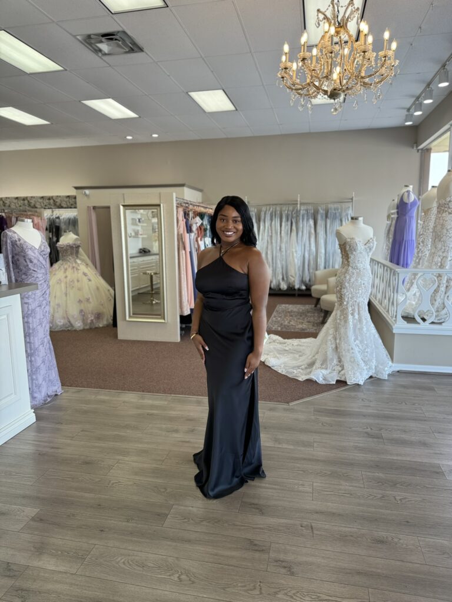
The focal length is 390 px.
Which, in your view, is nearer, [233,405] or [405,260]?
[233,405]

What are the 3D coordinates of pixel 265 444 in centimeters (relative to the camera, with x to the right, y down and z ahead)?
(27, 98, 268)

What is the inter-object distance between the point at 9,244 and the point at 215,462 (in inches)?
96.9

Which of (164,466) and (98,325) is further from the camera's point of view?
(98,325)

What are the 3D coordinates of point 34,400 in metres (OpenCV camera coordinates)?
(-1.62, 0.84, 3.34)

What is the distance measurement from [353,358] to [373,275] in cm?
213

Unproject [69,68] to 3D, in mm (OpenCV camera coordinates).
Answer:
(-1806, -2690, 4562)

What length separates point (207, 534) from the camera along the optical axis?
1.87 meters

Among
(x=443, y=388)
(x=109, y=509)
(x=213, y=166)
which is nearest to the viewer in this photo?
(x=109, y=509)

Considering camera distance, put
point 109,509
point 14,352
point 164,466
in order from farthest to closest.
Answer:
1. point 14,352
2. point 164,466
3. point 109,509

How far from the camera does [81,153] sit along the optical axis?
8875 millimetres

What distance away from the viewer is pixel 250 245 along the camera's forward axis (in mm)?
2061

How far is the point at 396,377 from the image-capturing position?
3.82 metres

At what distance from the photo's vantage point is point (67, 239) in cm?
647

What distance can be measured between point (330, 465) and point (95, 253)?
6774mm

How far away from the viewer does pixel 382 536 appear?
184cm

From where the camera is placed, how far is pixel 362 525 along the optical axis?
75.1 inches

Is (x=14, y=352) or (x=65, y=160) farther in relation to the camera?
(x=65, y=160)

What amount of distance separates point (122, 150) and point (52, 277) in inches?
150

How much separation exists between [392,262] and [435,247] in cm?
181

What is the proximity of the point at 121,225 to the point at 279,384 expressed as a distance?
2889 millimetres

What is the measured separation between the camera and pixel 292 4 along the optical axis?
3379 mm

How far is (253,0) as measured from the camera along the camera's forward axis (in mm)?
3301
